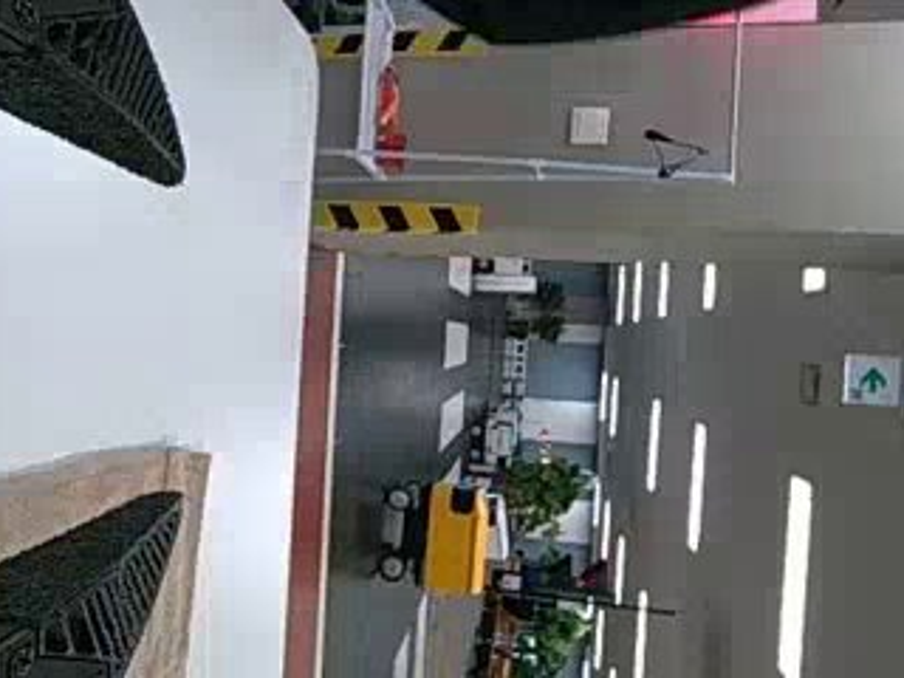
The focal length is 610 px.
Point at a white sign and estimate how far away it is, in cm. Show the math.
Pixel: (871, 365)
Endpoints: (872, 357), (872, 405)
Apparent size = 405 - 357 = 48 px
Physical size: about 21.6 cm
Depth = focal length * physical size / apparent size = 610 * 21.6 / 48 = 274.5 cm
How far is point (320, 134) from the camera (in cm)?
223.1
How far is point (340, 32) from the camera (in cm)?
222.1
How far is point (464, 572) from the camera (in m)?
4.072
